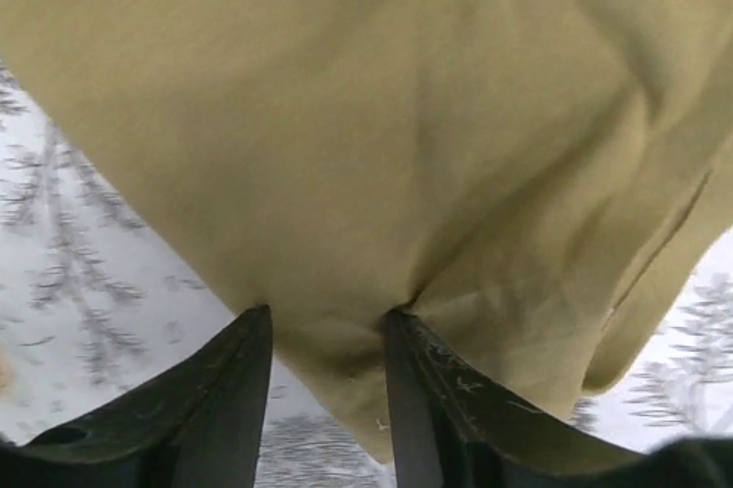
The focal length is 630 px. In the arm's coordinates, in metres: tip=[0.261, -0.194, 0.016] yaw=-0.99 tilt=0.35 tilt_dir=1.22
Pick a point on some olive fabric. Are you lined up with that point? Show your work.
Olive fabric: at (436, 103)
Going straight down, the gripper lands at: (326, 321)
Offset right in the image ~ 0.021 m
Offset up in the image ~ 0.057 m
Image right, in the arm's axes = (cos(yaw), sin(yaw)) = (cos(-0.99), sin(-0.99)) = (0.549, -0.836)
Image up, in the arm's axes = (-sin(yaw), cos(yaw)) = (0.836, 0.549)
Move = offset right * image right + offset up * image up = 0.021 * (0.549, -0.836) + 0.057 * (0.836, 0.549) = (0.059, 0.014) m
New position = tip + move = (0.261, -0.194) + (0.059, 0.014) = (0.320, -0.180) m
Length of the move = sqrt(0.059**2 + 0.014**2) = 0.061 m
Lined up (within 0.02 m)? 0.061 >= 0.02, so no
